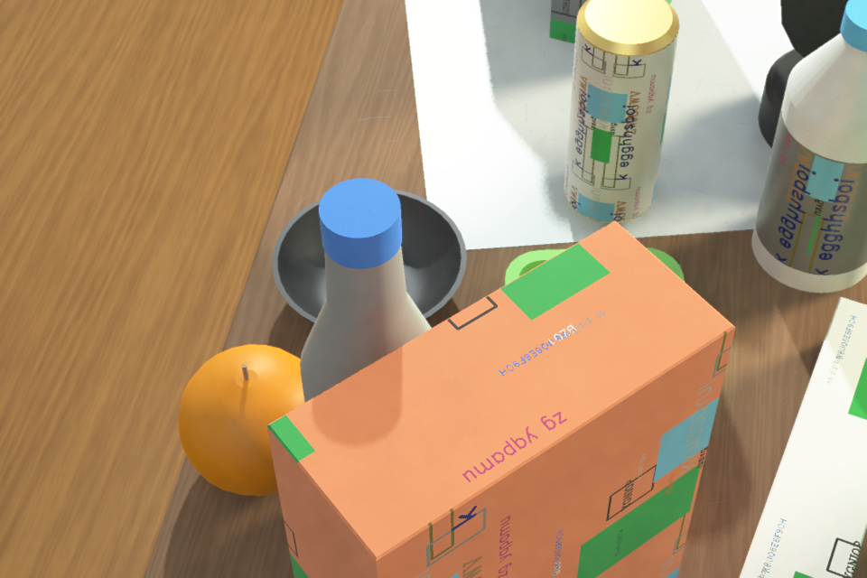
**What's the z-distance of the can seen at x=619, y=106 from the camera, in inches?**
I'd say 29.8 in.

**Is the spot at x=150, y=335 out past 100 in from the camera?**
No

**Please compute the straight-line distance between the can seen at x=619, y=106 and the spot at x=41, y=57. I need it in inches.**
Roughly 62.0 in.

